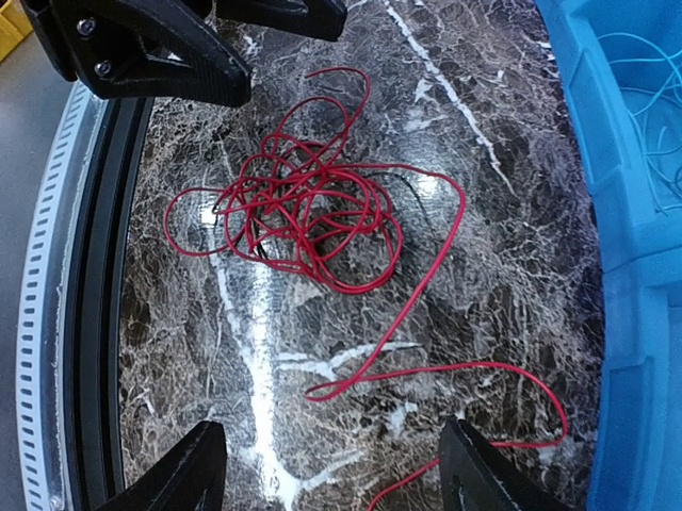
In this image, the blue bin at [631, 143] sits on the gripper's right.
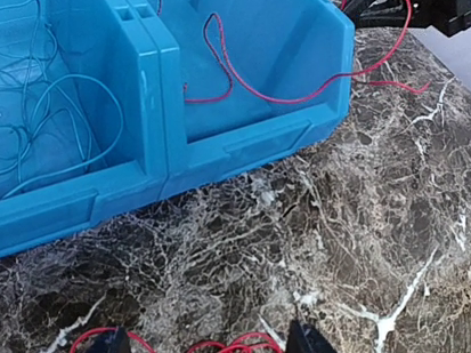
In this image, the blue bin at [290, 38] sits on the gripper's right.
